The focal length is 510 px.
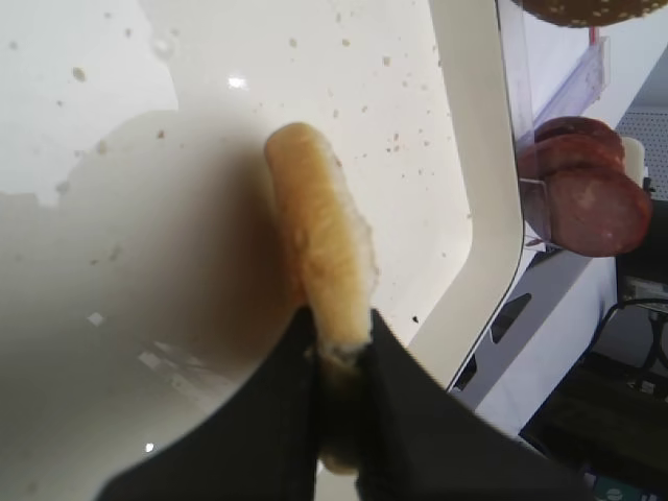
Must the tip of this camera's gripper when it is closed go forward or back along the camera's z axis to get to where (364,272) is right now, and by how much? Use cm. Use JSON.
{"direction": "back", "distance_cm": 2.4}

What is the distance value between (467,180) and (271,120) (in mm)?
132

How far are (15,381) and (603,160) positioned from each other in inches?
9.63

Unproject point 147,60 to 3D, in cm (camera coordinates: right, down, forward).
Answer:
(-4.5, -4.0, 12.4)

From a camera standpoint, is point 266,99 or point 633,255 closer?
point 266,99

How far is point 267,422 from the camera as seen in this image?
0.07 metres

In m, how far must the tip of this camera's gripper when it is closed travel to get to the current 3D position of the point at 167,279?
0.05

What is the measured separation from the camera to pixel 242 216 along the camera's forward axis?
154 millimetres

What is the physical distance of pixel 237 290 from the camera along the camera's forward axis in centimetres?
15.9

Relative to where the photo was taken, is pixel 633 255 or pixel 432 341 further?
pixel 633 255

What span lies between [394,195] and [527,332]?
0.972 feet

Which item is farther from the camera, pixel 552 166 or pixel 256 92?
pixel 552 166

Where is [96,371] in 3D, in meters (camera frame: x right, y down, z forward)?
(-0.060, 0.036, 0.130)

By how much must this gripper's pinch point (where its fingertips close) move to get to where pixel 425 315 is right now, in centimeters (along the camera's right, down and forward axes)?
(4.4, 1.7, 13.4)

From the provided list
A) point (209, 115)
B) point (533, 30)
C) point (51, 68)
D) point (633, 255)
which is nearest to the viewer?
point (51, 68)

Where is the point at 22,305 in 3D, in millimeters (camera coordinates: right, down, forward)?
(-69, 17, 114)

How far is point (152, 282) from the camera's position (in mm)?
136

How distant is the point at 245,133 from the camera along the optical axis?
5.88 inches

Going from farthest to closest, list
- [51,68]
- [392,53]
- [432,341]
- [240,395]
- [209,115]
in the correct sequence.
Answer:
1. [432,341]
2. [392,53]
3. [209,115]
4. [51,68]
5. [240,395]

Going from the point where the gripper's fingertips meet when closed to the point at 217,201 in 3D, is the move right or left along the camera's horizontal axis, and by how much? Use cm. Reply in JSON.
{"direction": "left", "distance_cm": 3.5}

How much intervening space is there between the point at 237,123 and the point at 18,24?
0.188 ft

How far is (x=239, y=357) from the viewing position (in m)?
0.17

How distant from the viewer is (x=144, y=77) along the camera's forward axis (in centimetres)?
12.4

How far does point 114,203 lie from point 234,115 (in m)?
0.04

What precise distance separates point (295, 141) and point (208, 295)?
6.1cm

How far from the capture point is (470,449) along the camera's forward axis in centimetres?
6.3

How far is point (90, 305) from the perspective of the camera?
125 millimetres
